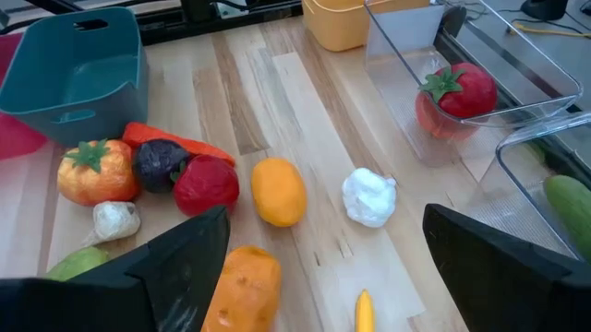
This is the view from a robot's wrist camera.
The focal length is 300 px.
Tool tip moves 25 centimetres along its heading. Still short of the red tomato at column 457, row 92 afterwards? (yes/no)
no
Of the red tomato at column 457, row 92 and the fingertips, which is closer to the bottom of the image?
the fingertips
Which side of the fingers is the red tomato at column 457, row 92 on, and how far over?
right: 141 millimetres
